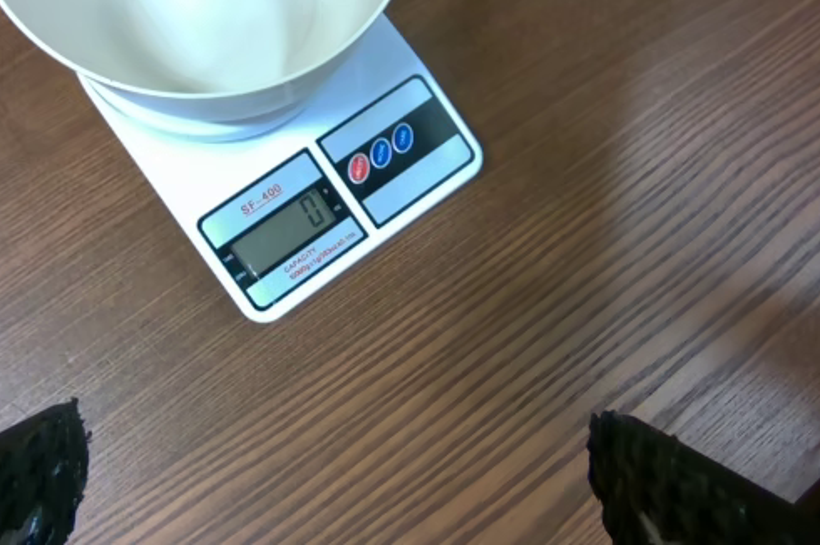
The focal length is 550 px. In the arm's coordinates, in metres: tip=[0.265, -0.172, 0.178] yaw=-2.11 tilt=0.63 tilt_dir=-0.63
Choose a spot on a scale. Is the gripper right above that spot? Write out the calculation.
Scale: at (288, 199)
Going straight down, the gripper lands at: (324, 373)
Offset right in the image: about -0.020 m
Offset up in the image: about 0.086 m
Image right, in the arm's axes = (cos(yaw), sin(yaw)) = (cos(-2.11), sin(-2.11)) = (-0.513, -0.858)
Image up, in the arm's axes = (-sin(yaw), cos(yaw)) = (0.858, -0.513)
Move = offset right * image right + offset up * image up = -0.020 * (-0.513, -0.858) + 0.086 * (0.858, -0.513) = (0.084, -0.027) m
New position = tip + move = (0.265, -0.172) + (0.084, -0.027) = (0.349, -0.199) m
Distance to move = sqrt(0.084^2 + (-0.027)^2) = 0.088 m
Lined up (within 0.02 m)? 0.088 >= 0.02, so no
